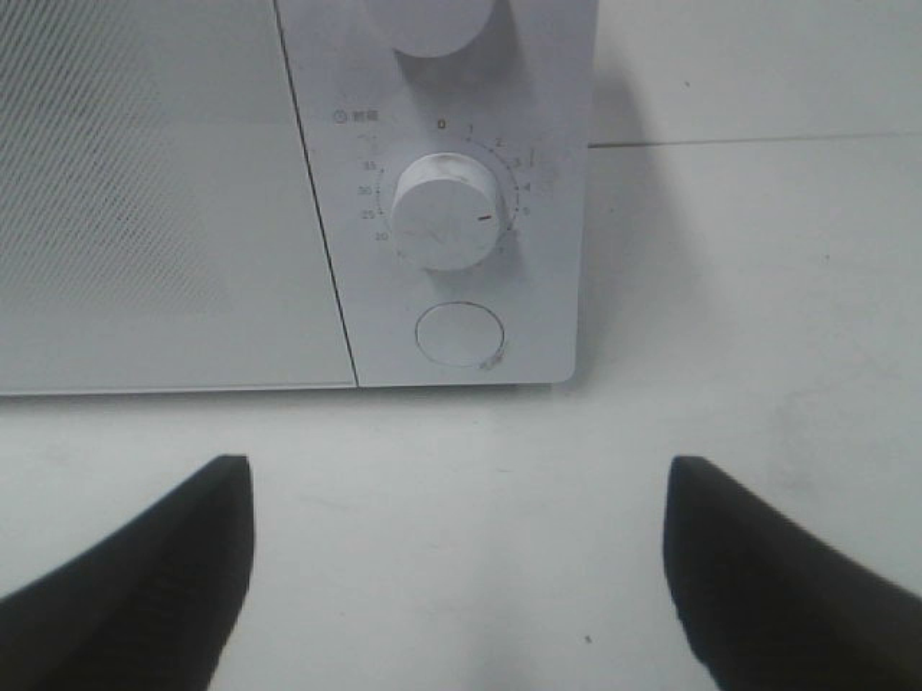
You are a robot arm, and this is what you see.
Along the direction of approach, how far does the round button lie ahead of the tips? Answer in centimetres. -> 16.5
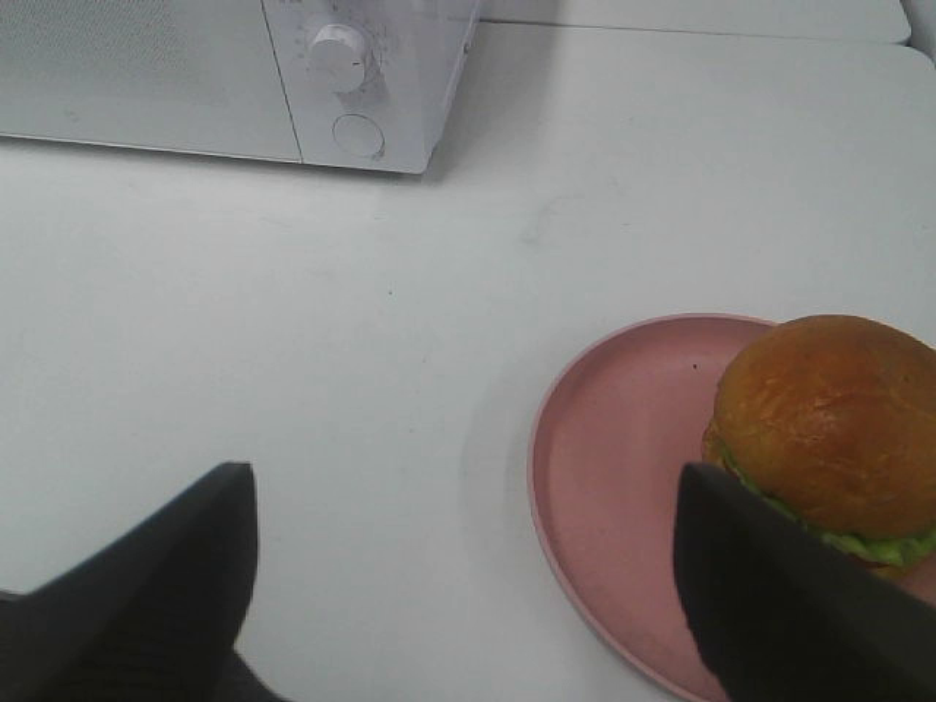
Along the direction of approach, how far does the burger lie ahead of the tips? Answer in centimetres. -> 15.4
